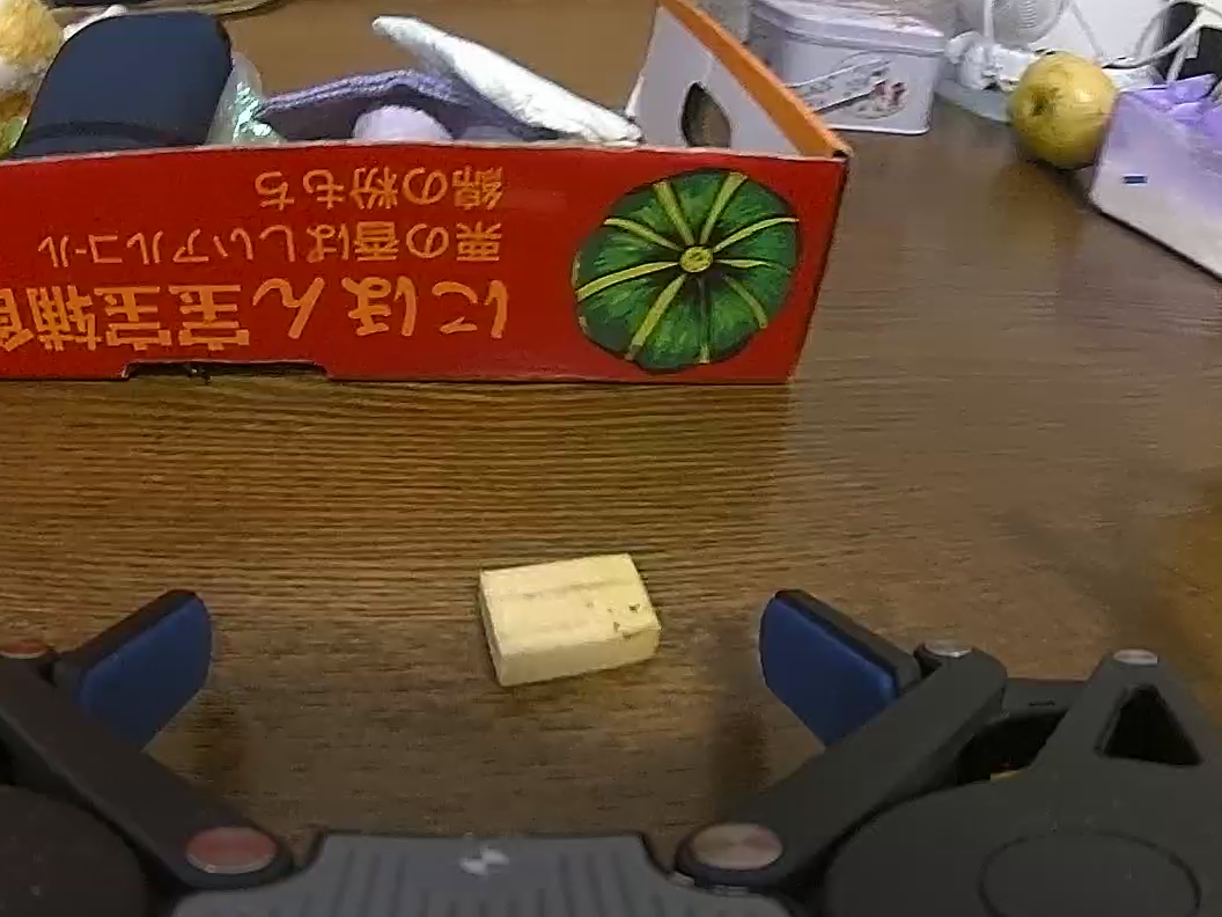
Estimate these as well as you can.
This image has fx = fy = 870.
What's the physical length of the small pale yellow eraser block? Measure in metres.
=> Best guess, 0.03 m.
Give an estimate of the distance between the red cardboard box seen at (667, 258) and the small pale yellow eraser block seen at (558, 618). Measure in metres.
=> Best guess: 0.10 m.
